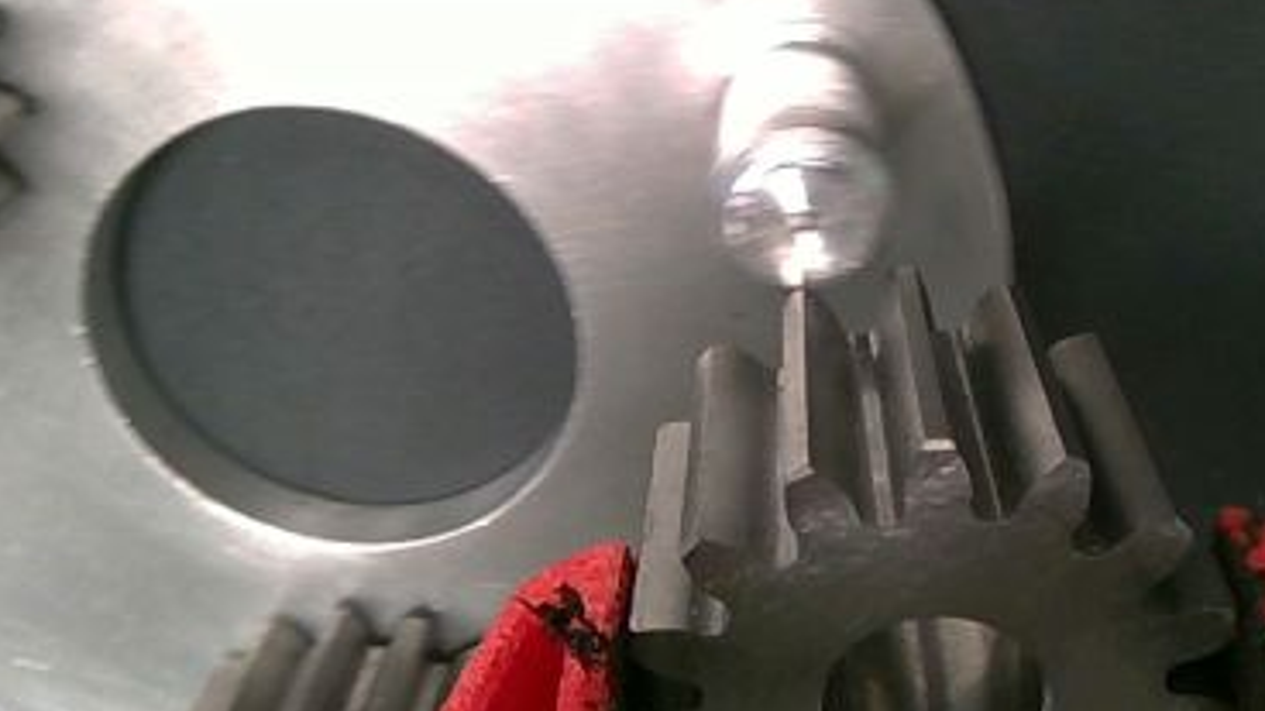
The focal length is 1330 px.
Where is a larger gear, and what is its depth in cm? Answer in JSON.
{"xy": [933, 592], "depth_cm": 8.2}
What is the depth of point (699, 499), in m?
0.083
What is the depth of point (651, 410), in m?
0.138
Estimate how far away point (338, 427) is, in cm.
14.5
